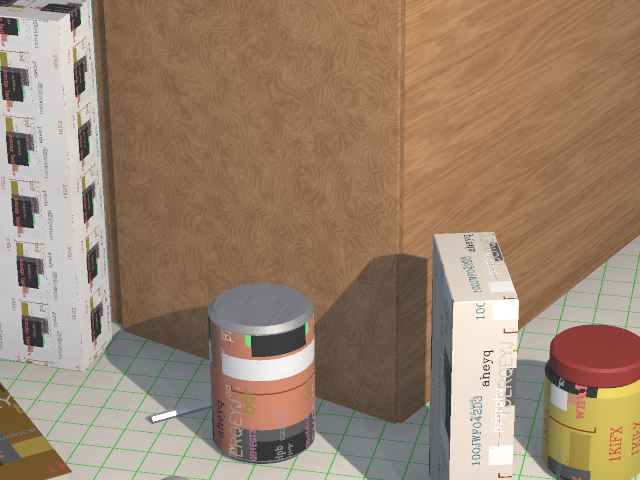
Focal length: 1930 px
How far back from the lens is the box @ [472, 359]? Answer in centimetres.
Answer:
~120 centimeters
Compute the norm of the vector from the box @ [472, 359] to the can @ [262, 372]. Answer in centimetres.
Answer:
~19 centimeters
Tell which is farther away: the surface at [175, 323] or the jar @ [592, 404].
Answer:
The surface at [175, 323]
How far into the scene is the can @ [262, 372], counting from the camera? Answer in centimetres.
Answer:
~133 centimeters
